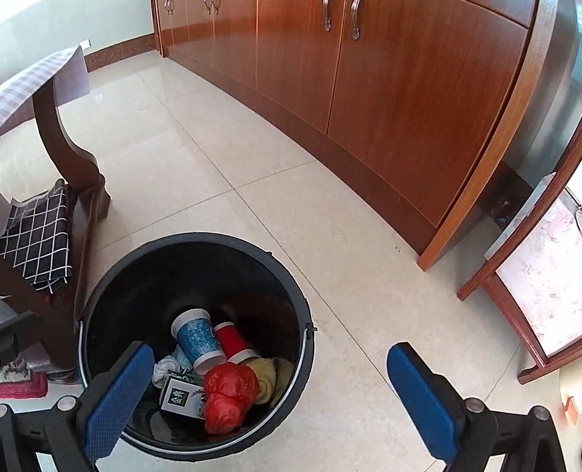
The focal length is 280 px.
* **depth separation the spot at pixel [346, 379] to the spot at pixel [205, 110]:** 59 cm
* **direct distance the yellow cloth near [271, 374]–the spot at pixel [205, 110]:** 102 cm
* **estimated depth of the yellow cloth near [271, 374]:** 38 cm
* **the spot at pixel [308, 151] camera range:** 85 cm
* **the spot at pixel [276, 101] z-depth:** 85 cm
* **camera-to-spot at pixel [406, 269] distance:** 61 cm
